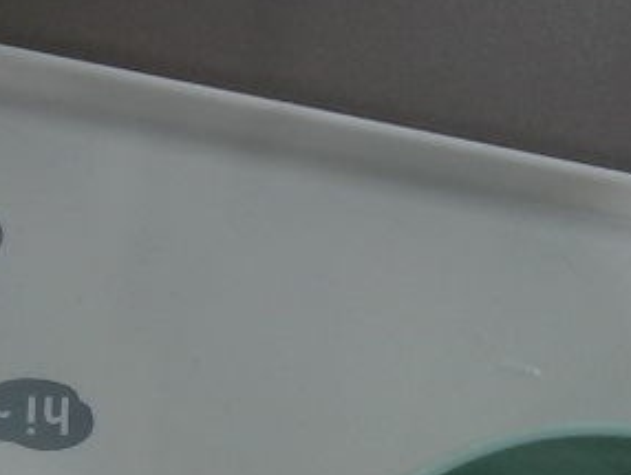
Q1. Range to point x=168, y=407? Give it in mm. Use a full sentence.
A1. Point x=168, y=407 has a depth from the camera of 238 mm.

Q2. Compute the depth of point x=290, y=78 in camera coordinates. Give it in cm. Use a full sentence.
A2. Along the camera's viewing axis, point x=290, y=78 is 25.2 cm out.

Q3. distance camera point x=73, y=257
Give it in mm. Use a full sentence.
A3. Measured from the camera, point x=73, y=257 is 239 mm away.

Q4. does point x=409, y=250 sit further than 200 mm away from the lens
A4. Yep.

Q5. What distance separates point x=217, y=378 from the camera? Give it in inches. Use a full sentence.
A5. Looking through the camera, point x=217, y=378 is about 9.5 in away.

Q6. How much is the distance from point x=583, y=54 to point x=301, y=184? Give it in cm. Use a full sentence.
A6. The straight-line distance between point x=583, y=54 and point x=301, y=184 is 7.8 cm.

